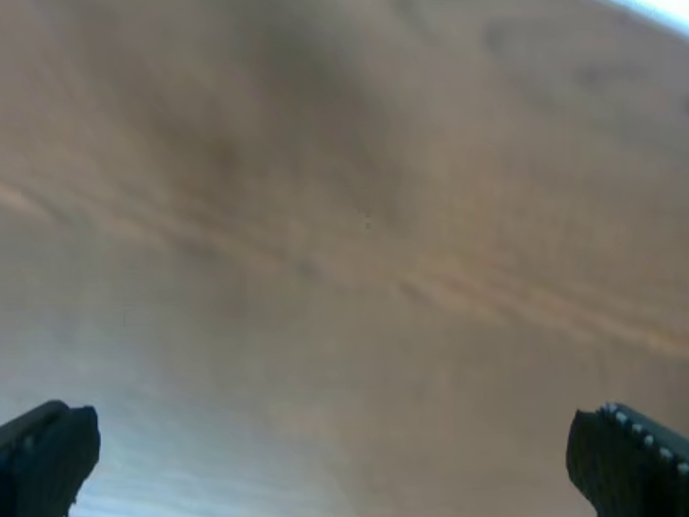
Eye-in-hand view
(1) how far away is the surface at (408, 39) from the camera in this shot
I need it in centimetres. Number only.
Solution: 44.2
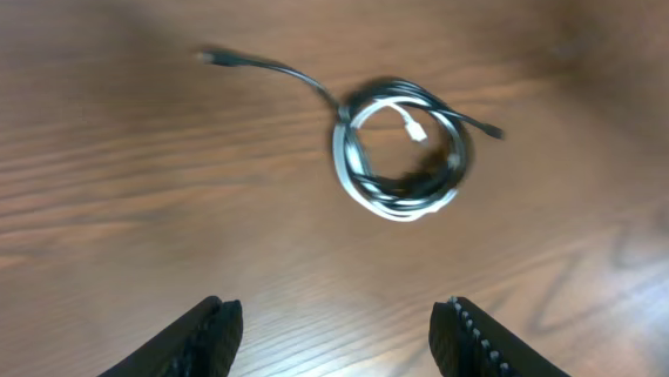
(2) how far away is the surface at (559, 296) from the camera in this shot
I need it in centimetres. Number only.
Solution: 39.5
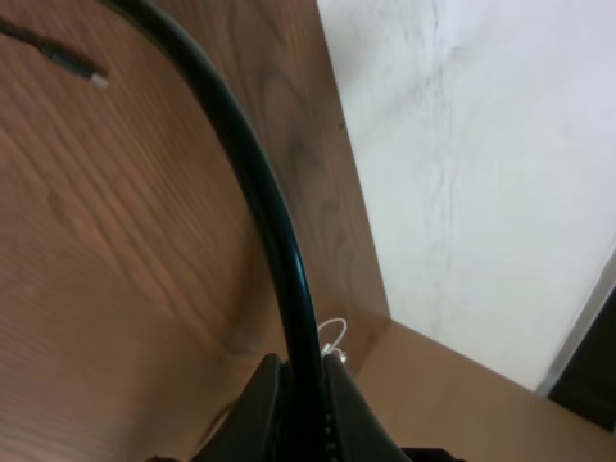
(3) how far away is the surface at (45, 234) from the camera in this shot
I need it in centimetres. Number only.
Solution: 31.5
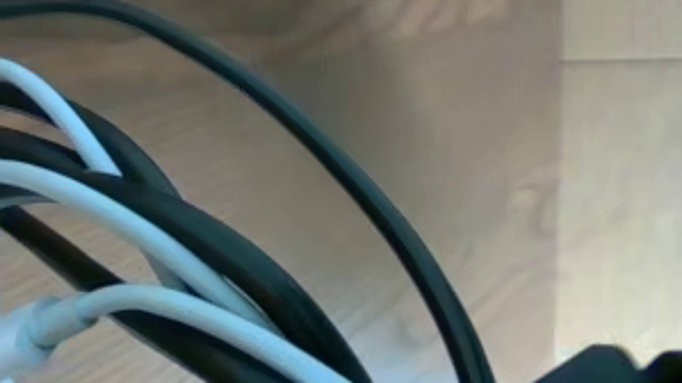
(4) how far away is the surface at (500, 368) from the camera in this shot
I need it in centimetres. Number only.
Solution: 70.9
